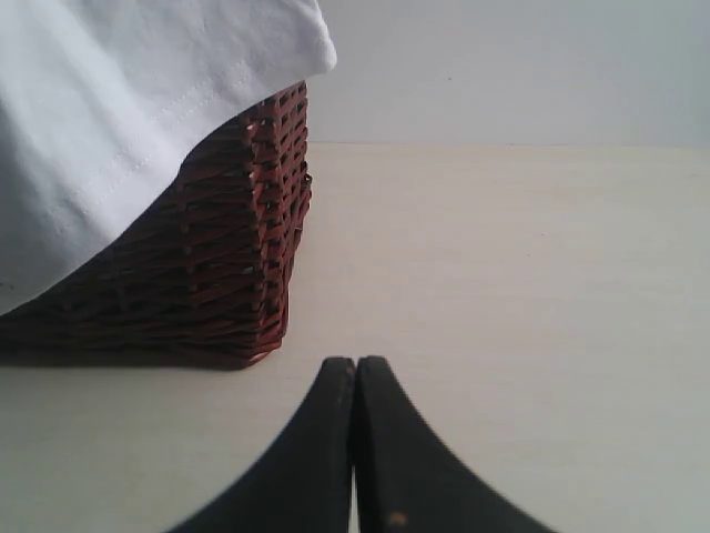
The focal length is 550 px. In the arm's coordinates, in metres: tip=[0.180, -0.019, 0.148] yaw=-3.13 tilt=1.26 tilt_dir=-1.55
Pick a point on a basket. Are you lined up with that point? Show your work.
Basket: pixel (211, 277)
Where the gripper would land, going straight down: below the image
Error right in the image ≈ -0.082 m
Error up in the image ≈ 0.164 m
Image right, in the arm's axes = (cos(yaw), sin(yaw)) = (cos(-3.13), sin(-3.13)) = (-1.000, -0.012)
Image up, in the arm's axes = (-sin(yaw), cos(yaw)) = (0.012, -1.000)
Move = error right × image right + error up × image up = -0.082 × (-1.000, -0.012) + 0.164 × (0.012, -1.000) = (0.084, -0.163) m
Target = tip + move = (0.180, -0.019) + (0.084, -0.163) = (0.264, -0.182) m
Length of the move = √(0.084² + (-0.163)²) = 0.183 m
Lined up (within 0.02 m)? 0.183 ≥ 0.02, so no
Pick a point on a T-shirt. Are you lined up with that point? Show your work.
T-shirt: pixel (111, 99)
Where the gripper would land, going straight down: below the image
Error right in the image ≈ -0.086 m
Error up in the image ≈ 0.113 m
Image right, in the arm's axes = (cos(yaw), sin(yaw)) = (cos(-3.13), sin(-3.13)) = (-1.000, -0.012)
Image up, in the arm's axes = (-sin(yaw), cos(yaw)) = (0.012, -1.000)
Move = error right × image right + error up × image up = -0.086 × (-1.000, -0.012) + 0.113 × (0.012, -1.000) = (0.087, -0.112) m
Target = tip + move = (0.180, -0.019) + (0.087, -0.112) = (0.267, -0.131) m
Length of the move = √(0.087² + (-0.112)²) = 0.142 m
Lined up (within 0.02 m)? 0.142 ≥ 0.02, so no
